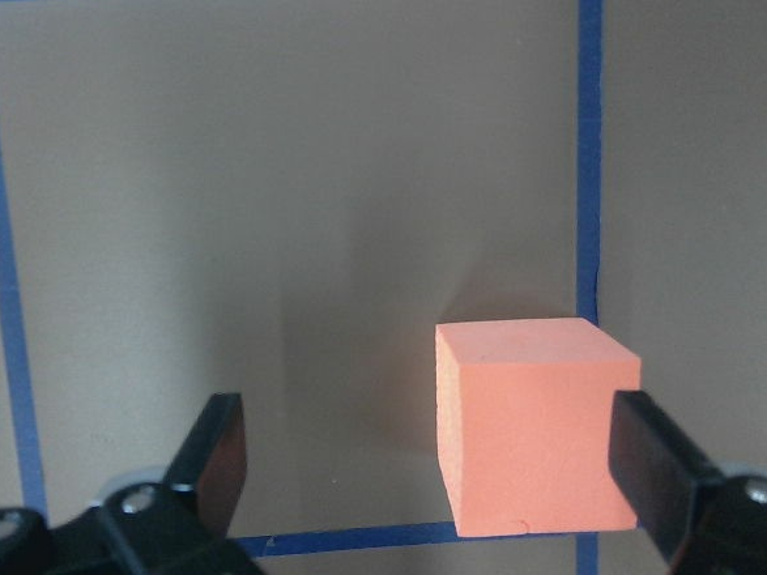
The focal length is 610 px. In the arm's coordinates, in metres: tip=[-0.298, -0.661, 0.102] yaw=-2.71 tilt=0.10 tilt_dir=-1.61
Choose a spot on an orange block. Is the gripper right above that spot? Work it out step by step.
Orange block: pixel (525, 386)
Spot straight below the gripper: (404, 324)
Offset right in the picture ≈ 0.037 m
Offset up in the picture ≈ -0.009 m
Picture right, in the arm's axes = (cos(yaw), sin(yaw)) = (cos(-2.71), sin(-2.71)) = (-0.908, -0.418)
Picture up, in the arm's axes = (-sin(yaw), cos(yaw)) = (0.418, -0.908)
Move = offset right * picture right + offset up * picture up = 0.037 * (-0.908, -0.418) + (-0.009) * (0.418, -0.908) = (-0.037, -0.007) m
Goal = tip + move = (-0.298, -0.661) + (-0.037, -0.007) = (-0.335, -0.668) m
Length of the move = sqrt((-0.037)^2 + (-0.007)^2) = 0.038 m
Lined up (within 0.02 m)? 0.038 >= 0.02, so no
